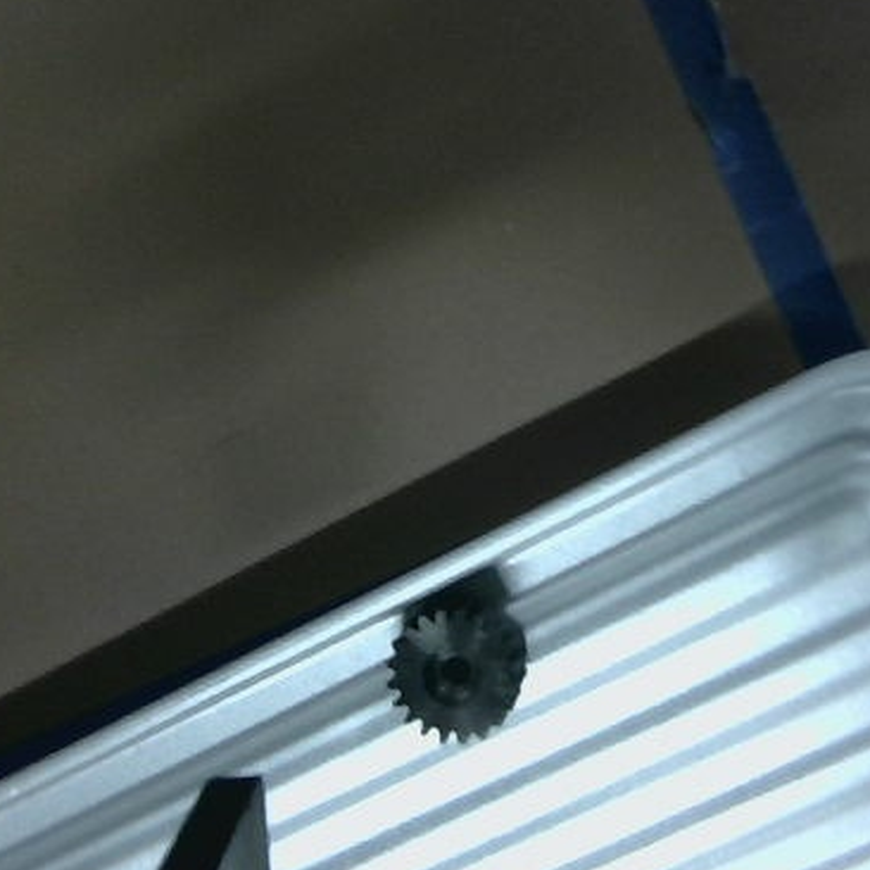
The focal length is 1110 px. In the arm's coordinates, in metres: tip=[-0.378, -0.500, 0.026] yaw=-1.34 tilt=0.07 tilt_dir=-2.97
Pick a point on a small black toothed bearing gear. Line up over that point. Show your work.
Small black toothed bearing gear: at (457, 664)
Where the gripper would land: (575, 704)
Offset right in the picture ≈ -0.019 m
Offset up in the picture ≈ 0.012 m
Picture right, in the arm's axes = (cos(yaw), sin(yaw)) = (cos(-1.34), sin(-1.34)) = (0.229, -0.973)
Picture up, in the arm's axes = (-sin(yaw), cos(yaw)) = (0.973, 0.229)
Move = offset right · picture right + offset up · picture up = -0.019 · (0.229, -0.973) + 0.012 · (0.973, 0.229) = (0.007, 0.021) m
New position = tip + move = (-0.378, -0.500) + (0.007, 0.021) = (-0.371, -0.479) m
Distance to move = √(0.007² + 0.021²) = 0.022 m
Lined up to begin with (within 0.02 m)? 0.022 ≥ 0.02, so no
